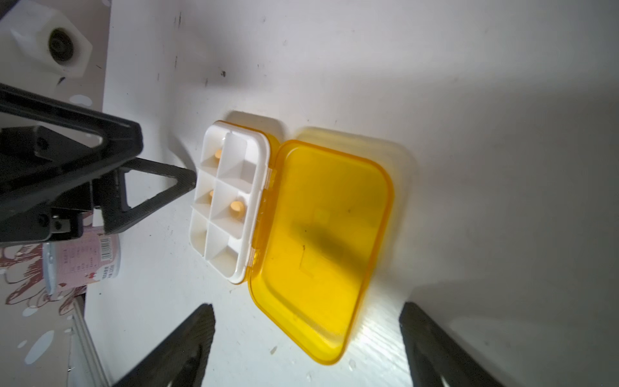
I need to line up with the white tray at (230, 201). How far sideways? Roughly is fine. Left: 5 cm
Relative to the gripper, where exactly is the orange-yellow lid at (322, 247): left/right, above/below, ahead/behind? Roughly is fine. Right: 1 cm, up: 1 cm, forward: 3 cm
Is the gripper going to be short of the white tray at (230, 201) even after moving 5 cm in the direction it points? Yes
